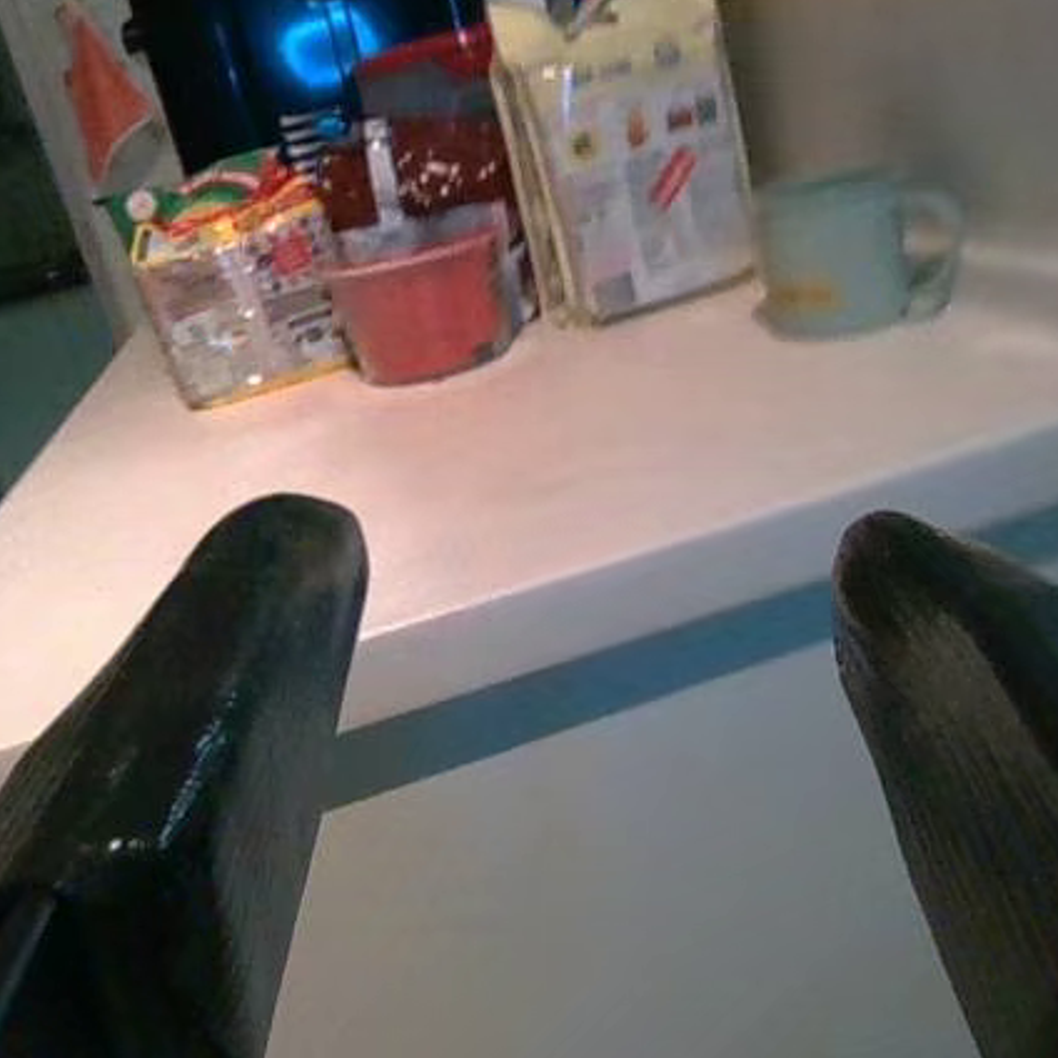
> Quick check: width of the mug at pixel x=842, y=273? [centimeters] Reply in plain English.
The mug at pixel x=842, y=273 has a width of 10.6 centimeters.
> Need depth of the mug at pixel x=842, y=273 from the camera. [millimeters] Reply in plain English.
Looking through the camera, the mug at pixel x=842, y=273 is about 557 millimeters away.
